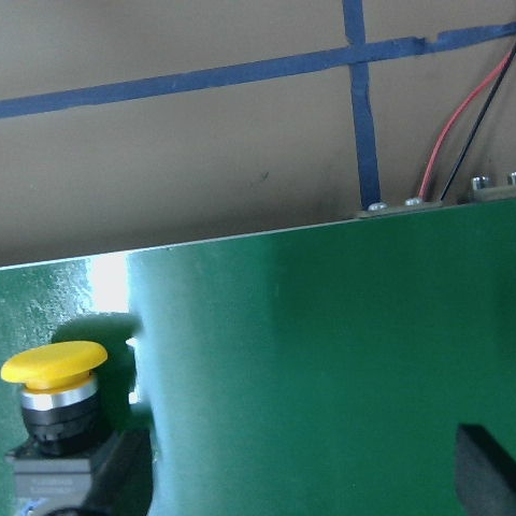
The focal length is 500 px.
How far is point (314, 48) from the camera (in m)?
0.269
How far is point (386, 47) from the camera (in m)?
0.264
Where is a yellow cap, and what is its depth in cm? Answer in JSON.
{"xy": [59, 366], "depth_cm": 20.5}
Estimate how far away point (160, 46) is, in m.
0.279
